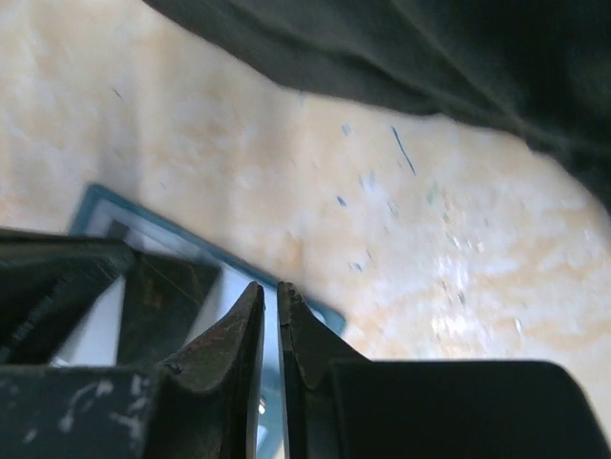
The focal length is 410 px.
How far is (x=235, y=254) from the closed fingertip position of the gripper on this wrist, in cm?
7.4

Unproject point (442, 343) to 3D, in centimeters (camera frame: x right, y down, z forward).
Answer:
(6.9, 5.8, 21.2)

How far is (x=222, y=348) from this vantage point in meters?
0.085

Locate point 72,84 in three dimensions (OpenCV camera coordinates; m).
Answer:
(-0.128, -0.079, 0.217)

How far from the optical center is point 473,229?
206 millimetres

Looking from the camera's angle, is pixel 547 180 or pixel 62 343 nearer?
pixel 62 343

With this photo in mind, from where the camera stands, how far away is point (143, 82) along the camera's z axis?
214 millimetres

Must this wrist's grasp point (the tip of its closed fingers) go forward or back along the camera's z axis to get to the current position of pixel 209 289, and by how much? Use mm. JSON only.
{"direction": "forward", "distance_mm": 72}

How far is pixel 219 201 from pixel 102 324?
0.097 m

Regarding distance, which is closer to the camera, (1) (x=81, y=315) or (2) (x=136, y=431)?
(2) (x=136, y=431)

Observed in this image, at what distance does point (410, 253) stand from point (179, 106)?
142mm

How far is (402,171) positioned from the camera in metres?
0.206

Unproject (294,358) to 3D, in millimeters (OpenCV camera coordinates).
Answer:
(-2, 25, 80)

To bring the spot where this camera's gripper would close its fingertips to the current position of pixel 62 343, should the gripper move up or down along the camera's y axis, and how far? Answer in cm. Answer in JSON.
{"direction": "down", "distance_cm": 3.0}

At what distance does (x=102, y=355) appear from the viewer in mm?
225

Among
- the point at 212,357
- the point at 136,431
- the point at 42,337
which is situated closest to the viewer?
the point at 136,431

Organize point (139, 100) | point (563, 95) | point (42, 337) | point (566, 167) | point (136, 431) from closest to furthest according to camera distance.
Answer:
1. point (136, 431)
2. point (563, 95)
3. point (42, 337)
4. point (566, 167)
5. point (139, 100)

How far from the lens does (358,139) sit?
207mm

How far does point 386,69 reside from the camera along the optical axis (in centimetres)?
14.0

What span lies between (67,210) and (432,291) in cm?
20.3

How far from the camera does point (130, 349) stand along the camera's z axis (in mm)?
221

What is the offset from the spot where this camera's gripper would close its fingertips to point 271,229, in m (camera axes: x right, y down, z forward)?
(-0.006, -0.021, 0.066)

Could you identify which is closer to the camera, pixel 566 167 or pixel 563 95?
pixel 563 95

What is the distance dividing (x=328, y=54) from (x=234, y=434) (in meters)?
0.139

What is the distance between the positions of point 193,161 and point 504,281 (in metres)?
0.169

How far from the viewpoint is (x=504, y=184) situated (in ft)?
0.665

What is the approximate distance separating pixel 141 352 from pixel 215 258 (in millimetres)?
66
